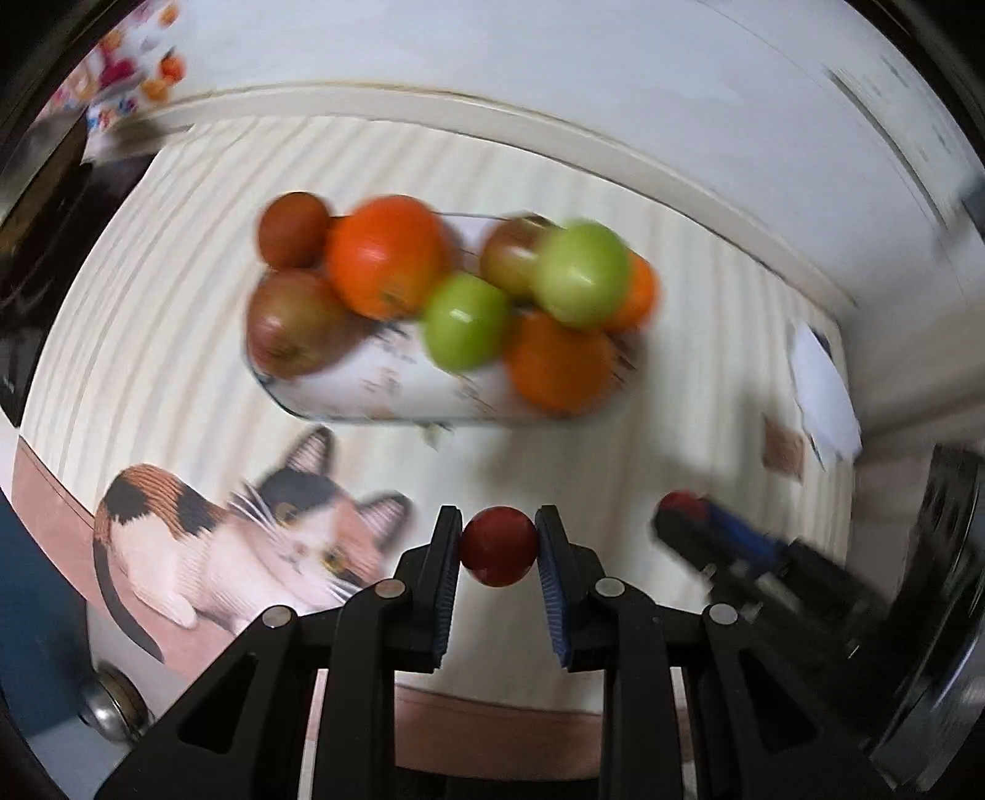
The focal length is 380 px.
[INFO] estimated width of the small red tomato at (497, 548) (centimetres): 2.4
